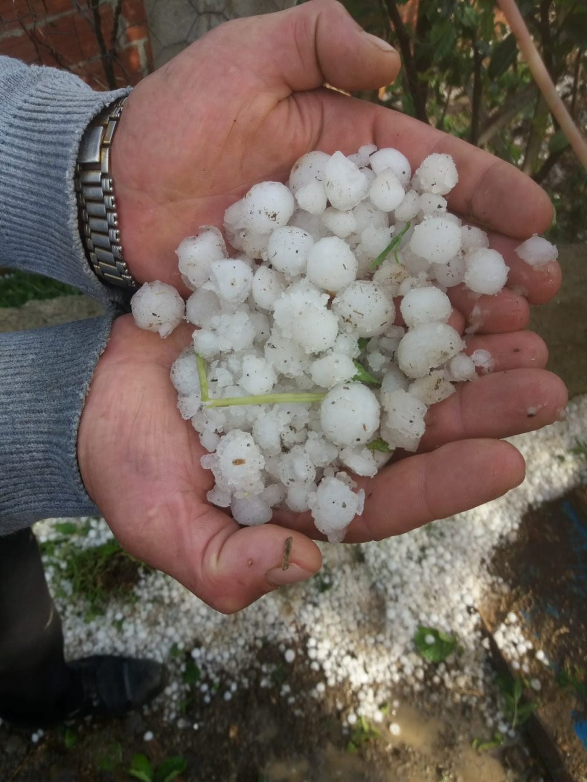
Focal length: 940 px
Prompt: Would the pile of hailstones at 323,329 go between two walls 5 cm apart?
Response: nope

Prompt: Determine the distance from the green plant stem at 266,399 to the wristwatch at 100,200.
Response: Just about 10.4 cm.

